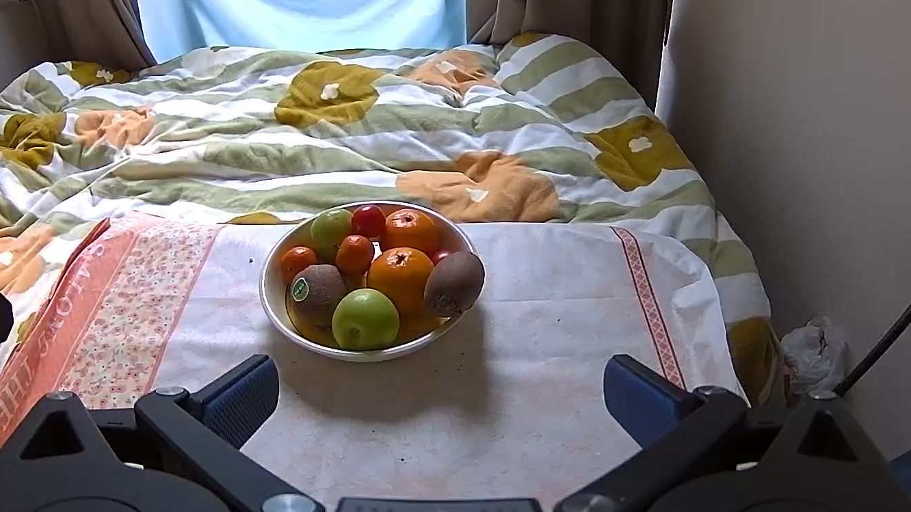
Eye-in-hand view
(1) If the white bowl at [271, 286] were shoved to the left across the picture, would it head toward the middle or the edge?
Solution: the edge
(2) If someone accidentally deleted half the image and the part of the white bowl at [271, 286] survived, which half went, right or left?
Solution: right
